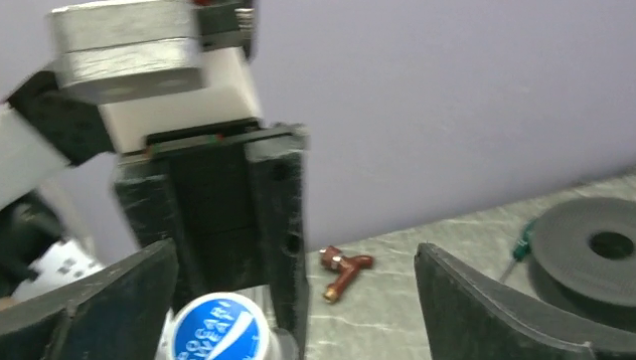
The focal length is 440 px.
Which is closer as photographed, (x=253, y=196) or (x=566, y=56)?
(x=253, y=196)

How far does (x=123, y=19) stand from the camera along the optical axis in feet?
0.426

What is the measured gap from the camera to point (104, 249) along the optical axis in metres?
0.744

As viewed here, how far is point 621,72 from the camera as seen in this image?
2.280ft

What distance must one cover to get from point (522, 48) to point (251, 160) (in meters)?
0.610

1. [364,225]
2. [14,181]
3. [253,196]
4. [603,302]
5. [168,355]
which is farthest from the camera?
[364,225]

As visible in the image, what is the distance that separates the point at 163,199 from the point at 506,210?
2.360ft

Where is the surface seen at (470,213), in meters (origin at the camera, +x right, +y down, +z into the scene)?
(0.272, 0.061, 0.783)

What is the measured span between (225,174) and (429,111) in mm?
556

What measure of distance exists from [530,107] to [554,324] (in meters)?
0.710

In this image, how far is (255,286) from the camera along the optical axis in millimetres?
226

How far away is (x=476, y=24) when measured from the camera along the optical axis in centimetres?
62.4

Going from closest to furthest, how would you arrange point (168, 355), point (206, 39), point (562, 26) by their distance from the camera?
point (168, 355)
point (206, 39)
point (562, 26)

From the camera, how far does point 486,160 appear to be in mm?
750

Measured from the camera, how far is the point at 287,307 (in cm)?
18.5

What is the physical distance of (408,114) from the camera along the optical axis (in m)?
0.685

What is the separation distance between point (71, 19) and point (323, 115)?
548 millimetres

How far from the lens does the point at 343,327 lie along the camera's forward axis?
0.647 metres

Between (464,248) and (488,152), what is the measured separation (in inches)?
6.63

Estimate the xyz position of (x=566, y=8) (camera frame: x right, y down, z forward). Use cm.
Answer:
(35.0, -24.2, 62.7)

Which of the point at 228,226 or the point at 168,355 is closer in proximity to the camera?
the point at 168,355

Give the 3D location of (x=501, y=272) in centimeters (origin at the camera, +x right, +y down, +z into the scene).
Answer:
(28.1, 14.1, 66.6)

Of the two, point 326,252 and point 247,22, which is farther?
point 326,252
